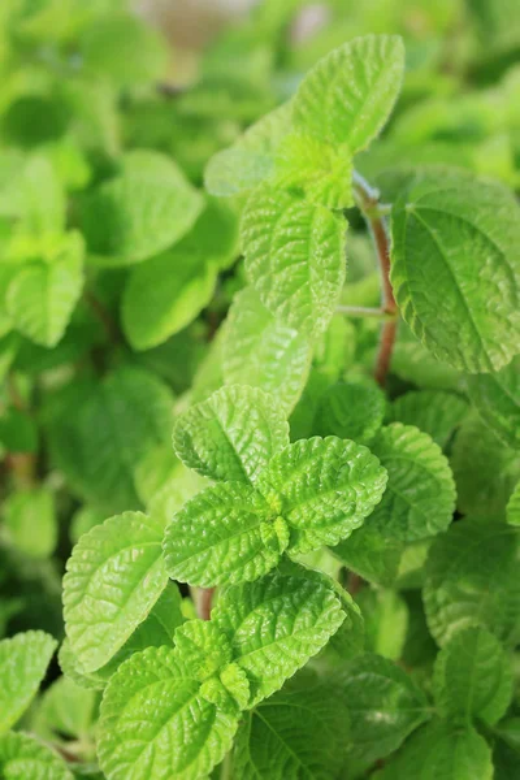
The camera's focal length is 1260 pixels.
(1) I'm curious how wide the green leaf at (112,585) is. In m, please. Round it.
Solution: 0.02 m
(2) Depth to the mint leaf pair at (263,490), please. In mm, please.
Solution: 281 mm
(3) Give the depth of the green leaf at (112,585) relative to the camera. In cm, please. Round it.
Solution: 29 cm
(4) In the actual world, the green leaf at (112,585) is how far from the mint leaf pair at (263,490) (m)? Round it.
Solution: 0.04 m
